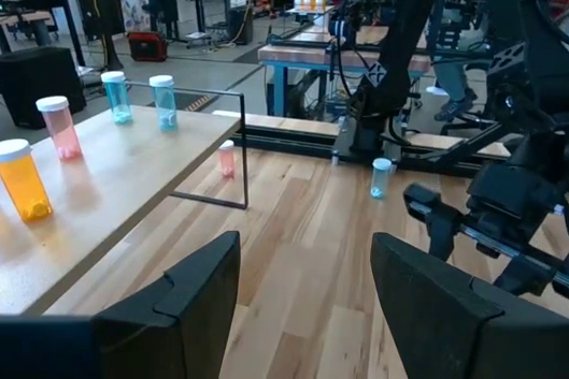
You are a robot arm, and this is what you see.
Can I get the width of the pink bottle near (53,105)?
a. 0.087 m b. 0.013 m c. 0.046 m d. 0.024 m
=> d
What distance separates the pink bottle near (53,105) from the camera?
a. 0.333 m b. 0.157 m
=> a
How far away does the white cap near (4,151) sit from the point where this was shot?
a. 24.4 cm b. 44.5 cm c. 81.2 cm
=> a
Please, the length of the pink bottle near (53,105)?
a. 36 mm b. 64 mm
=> b
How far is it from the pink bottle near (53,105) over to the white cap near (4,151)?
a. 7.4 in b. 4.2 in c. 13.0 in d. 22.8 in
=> b
